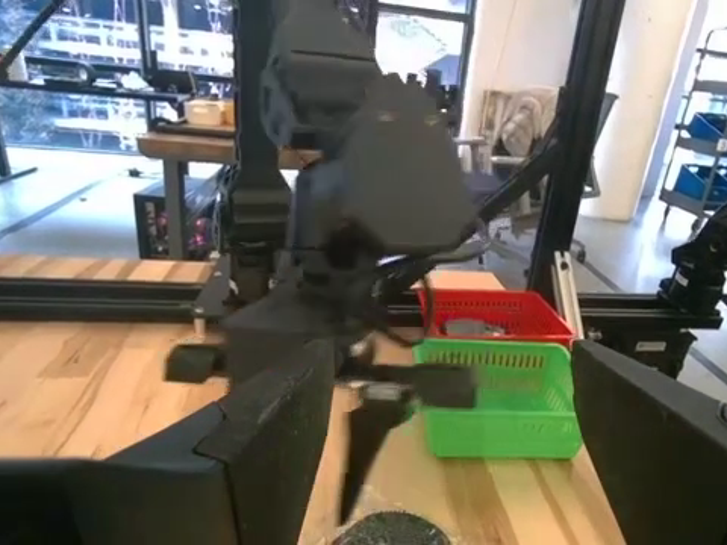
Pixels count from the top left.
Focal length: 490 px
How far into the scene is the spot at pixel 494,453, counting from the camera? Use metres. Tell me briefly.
From where the picture was taken, the spot at pixel 494,453 is about 0.398 m away.
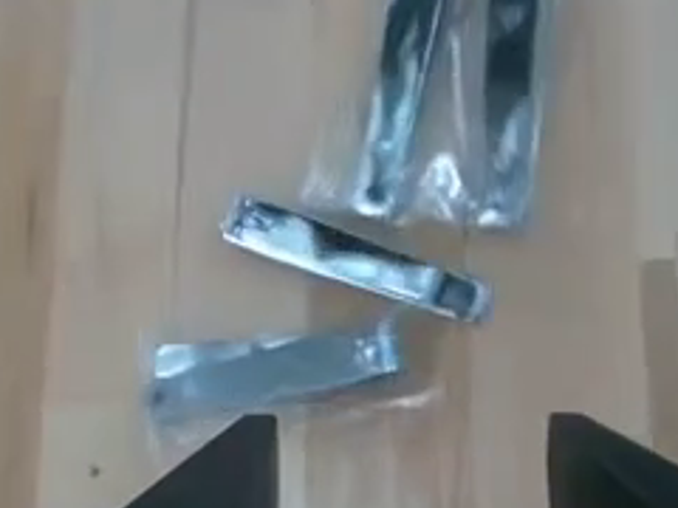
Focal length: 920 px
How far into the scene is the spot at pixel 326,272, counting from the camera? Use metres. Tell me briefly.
From where the picture was taken, the spot at pixel 326,272 is about 0.253 m away.
